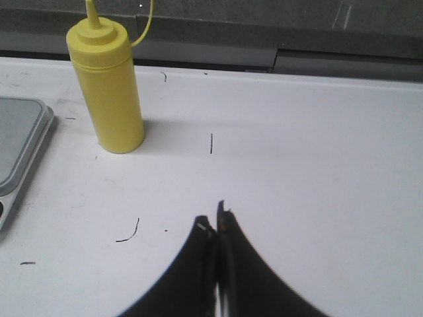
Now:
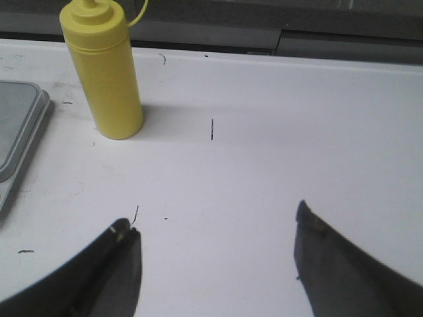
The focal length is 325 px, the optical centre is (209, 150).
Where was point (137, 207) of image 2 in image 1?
[138, 219]
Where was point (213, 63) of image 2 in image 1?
[212, 81]
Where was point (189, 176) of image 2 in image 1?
[188, 189]
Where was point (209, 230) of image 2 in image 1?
hidden
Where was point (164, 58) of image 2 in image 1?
[165, 76]
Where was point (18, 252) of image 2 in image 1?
[20, 264]
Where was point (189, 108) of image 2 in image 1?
[189, 123]
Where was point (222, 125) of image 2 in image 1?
[221, 139]
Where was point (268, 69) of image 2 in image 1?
[265, 86]
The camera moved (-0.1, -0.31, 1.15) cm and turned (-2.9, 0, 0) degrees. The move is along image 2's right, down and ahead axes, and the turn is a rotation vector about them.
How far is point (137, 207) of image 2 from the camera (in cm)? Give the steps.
Same point in image 1: (138, 219)
Lens distortion: small
Without the rotation = (138, 219) rotated by (2.9, 0, 0) degrees = (139, 202)
Disparity in y = 202 - 207 = -5 px, too small to triangulate
Depth ~ 37.9 cm
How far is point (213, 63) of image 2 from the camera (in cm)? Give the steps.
Same point in image 1: (212, 81)
Lens distortion: small
Without the rotation = (212, 81) rotated by (2.9, 0, 0) degrees = (212, 64)
Disparity in x = 212 - 213 = -1 px, too small to triangulate
Depth ~ 53.0 cm
